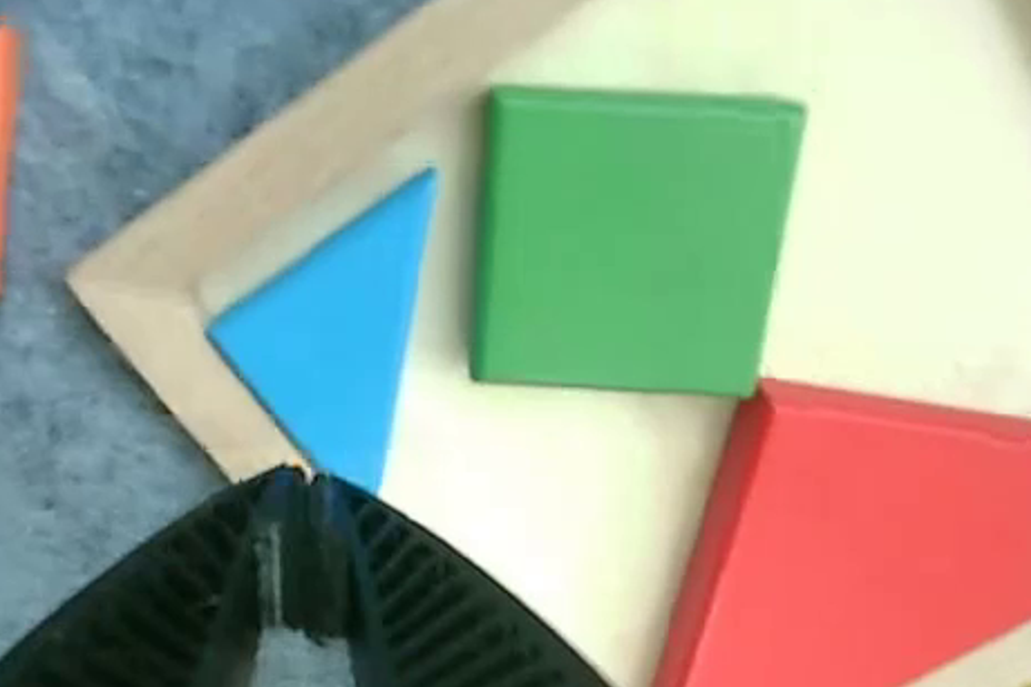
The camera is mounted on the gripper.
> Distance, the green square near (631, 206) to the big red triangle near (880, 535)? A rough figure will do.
around 0.06m
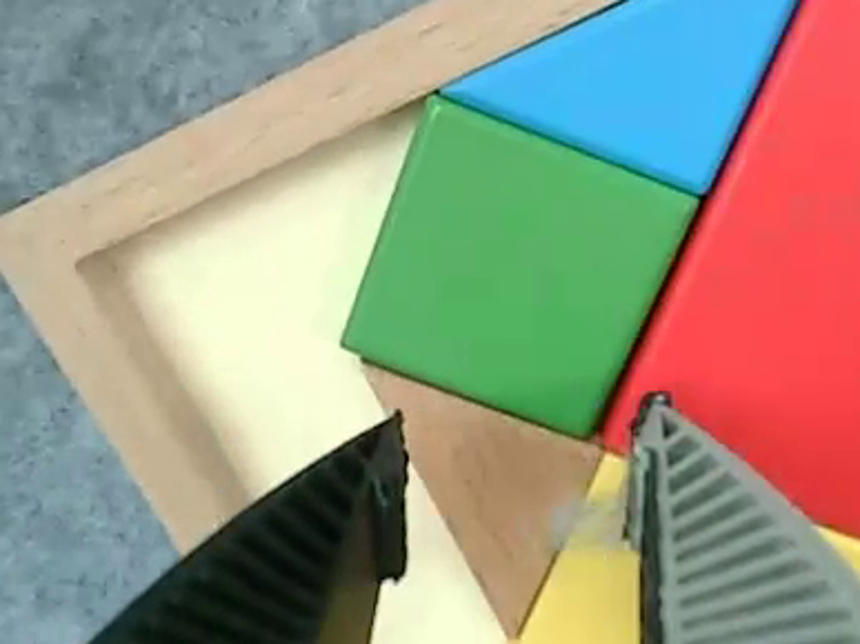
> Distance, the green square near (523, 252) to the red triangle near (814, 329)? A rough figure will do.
around 0.04m
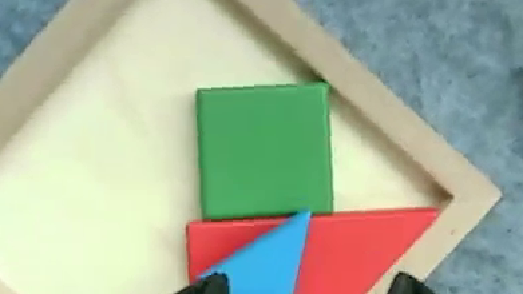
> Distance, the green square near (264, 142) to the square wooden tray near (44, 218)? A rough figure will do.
around 0.07m
